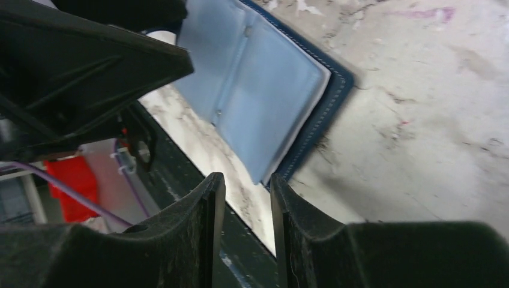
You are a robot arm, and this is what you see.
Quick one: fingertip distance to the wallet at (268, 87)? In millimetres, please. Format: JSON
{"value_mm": 59}

